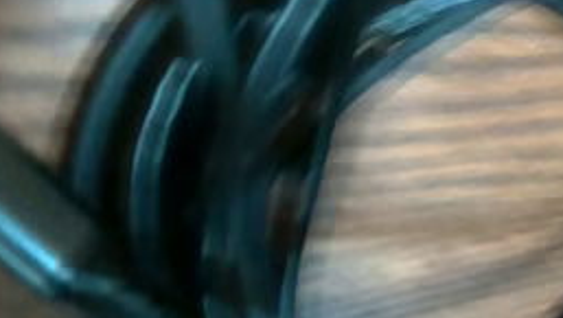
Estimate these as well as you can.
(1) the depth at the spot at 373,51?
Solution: The camera is 0.088m from the spot at 373,51.
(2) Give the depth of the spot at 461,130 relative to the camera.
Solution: I'd say 0.104m.
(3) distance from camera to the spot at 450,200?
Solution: 0.109m or so.
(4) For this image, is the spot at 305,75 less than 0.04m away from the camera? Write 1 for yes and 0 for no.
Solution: 0
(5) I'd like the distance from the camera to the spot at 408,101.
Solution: 0.098m from the camera.
